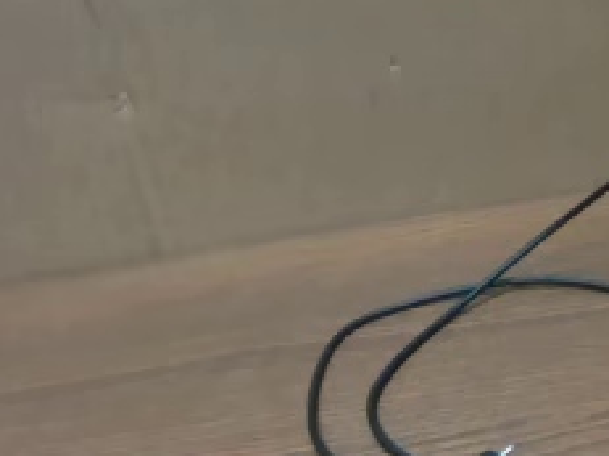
Tell me the distance from the viewpoint to point (x=212, y=409). (in cm) Answer in JSON.
Answer:
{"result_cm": 46.0}
Is point (x=301, y=404) at less than 20 cm from the camera? Answer in JSON.
Answer:
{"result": false}
What's the straight distance from point (x=164, y=425) over to point (x=204, y=396) in cm? Answer in JSON.
Answer:
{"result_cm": 2.8}
Point (x=417, y=267) and point (x=164, y=425): which of them is farther from the lens? Answer in JSON.
Answer:
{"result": "point (x=417, y=267)"}
Which is closer to where the photo was taken from, point (x=481, y=3) or point (x=204, y=396)? Answer in JSON.
Answer:
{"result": "point (x=204, y=396)"}
